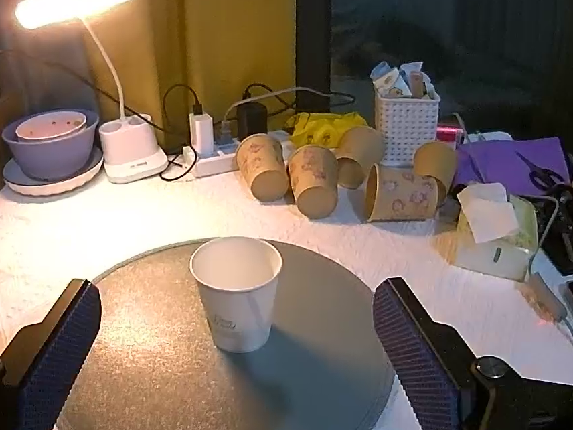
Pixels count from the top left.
toward the desk lamp near (128, 144), the camera-relative depth direction for the cup near (236, 270): farther
Since the cup near (236, 270) won't move, the desk lamp near (128, 144) must go to the right in the image to meet it.
To be horizontally centred in the photo, the white basket near (407, 122) would need to move left.
depth from camera, the white basket near (407, 122) vs the cup near (236, 270): farther
Looking at the image, the cup near (236, 270) is positioned relative to the white basket near (407, 122) in this vertical direction: down.
